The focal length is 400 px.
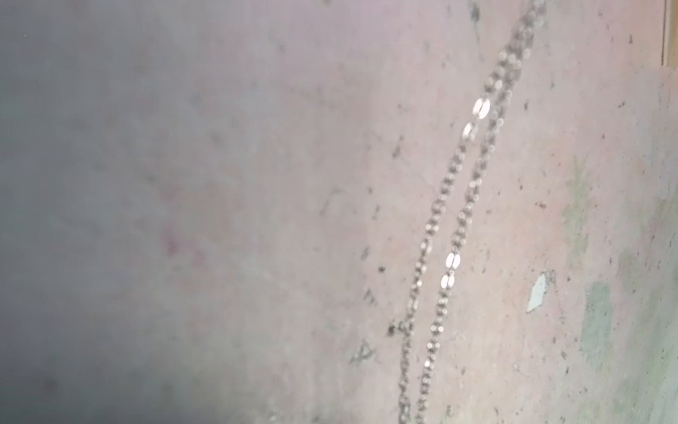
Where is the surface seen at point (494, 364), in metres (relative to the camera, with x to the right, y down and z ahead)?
(0.045, 0.041, 0.105)

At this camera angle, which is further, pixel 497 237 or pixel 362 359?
pixel 497 237

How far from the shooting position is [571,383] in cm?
14.4

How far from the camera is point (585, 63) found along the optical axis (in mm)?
116

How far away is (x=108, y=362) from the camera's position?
5.1 cm

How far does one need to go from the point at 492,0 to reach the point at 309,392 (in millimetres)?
82

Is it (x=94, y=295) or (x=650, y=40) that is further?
(x=650, y=40)

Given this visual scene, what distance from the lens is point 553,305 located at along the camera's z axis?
12.3 centimetres

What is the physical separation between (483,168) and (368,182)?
1.36 inches

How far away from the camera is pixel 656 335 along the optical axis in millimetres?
225

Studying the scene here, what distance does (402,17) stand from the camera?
74 mm

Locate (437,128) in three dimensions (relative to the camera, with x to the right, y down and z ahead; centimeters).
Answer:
(2.0, -1.5, 8.1)

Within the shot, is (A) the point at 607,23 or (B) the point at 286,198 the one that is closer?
(B) the point at 286,198

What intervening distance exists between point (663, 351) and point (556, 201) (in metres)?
0.235

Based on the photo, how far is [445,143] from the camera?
0.083 m

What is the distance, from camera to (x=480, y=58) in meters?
0.087

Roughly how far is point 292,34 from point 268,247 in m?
0.028

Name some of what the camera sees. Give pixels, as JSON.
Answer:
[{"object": "thin silver necklace", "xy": [460, 199]}]
